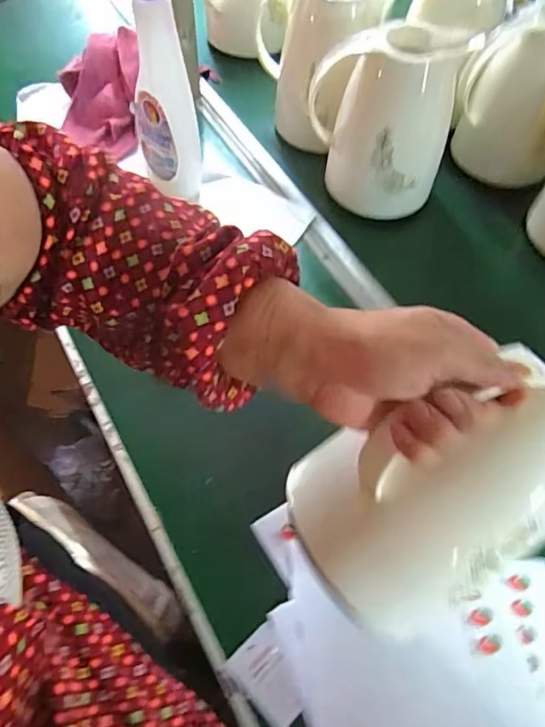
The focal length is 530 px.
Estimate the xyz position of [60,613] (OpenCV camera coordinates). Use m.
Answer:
(-0.148, 0.175, 0.359)

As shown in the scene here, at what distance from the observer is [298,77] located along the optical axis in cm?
77.9

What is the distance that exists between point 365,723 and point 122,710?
0.665ft

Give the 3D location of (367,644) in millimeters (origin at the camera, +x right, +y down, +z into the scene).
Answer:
(84, 248, 458)

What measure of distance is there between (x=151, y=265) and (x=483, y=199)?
0.636m

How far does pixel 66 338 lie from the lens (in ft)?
1.992

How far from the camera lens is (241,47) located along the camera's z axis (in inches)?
38.12

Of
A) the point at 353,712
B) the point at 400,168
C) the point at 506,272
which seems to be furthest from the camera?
the point at 506,272

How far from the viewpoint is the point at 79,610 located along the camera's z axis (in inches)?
14.55

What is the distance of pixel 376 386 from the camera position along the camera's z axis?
0.925 ft

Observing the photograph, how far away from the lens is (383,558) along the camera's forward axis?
34.6 cm

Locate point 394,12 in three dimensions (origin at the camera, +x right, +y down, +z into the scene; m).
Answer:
(0.148, -0.425, 0.653)

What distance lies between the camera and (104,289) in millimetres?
314

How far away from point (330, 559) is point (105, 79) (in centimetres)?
77.6

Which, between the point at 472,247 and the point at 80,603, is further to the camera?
the point at 472,247

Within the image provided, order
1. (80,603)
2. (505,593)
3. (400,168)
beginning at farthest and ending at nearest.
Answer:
(400,168)
(505,593)
(80,603)

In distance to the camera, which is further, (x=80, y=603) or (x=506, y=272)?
(x=506, y=272)

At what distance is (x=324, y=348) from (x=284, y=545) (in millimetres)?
285

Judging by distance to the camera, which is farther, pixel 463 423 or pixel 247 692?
pixel 247 692

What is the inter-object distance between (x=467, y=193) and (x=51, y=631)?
758 millimetres

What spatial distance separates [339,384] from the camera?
288 mm

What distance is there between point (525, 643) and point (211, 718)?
0.281m

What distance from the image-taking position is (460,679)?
17.38 inches
